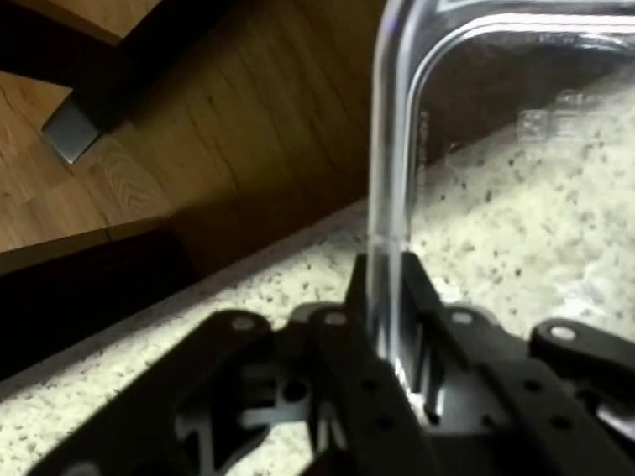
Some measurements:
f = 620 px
1. In this picture, how far from the camera is the spot at pixel (31, 417)? Round it.
21 centimetres.
2. In this picture, how far from the camera is the spot at pixel (623, 86)? Round it.
18 centimetres.
3. In this picture, how far from the camera is the spot at pixel (7, 158)? Round it.
109 centimetres.
